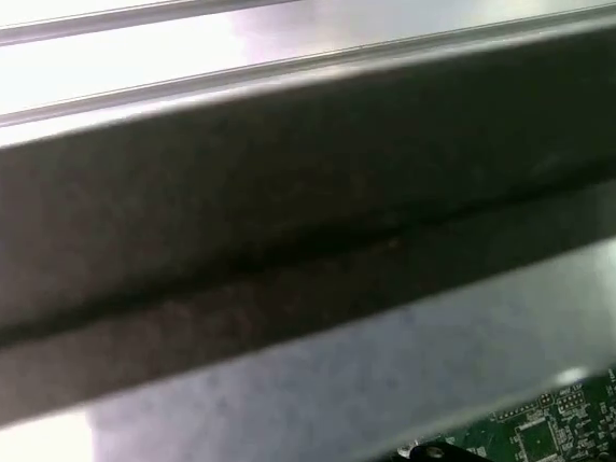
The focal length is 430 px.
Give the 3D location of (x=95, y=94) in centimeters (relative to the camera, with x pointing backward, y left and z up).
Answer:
(-18.8, 9.5, 6.1)

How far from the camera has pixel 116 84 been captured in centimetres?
19.1

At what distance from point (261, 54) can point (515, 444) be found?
0.679 feet

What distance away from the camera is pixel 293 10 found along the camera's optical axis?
0.213 meters

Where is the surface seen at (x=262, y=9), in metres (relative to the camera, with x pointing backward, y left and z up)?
(-0.211, 0.023, 0.109)

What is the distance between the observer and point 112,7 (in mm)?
197

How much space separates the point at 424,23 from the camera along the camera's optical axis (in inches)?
8.80

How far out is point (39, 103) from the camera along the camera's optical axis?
182mm

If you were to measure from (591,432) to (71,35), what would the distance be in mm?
289

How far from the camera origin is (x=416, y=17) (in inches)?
8.79

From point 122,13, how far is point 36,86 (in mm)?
52

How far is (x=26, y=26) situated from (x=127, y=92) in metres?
0.053

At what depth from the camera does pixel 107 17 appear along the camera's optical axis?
196 millimetres

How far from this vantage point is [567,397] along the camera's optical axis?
18.3 centimetres

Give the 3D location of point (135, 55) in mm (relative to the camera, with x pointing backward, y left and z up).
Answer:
(-195, 79, 80)

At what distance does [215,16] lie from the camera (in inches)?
8.11
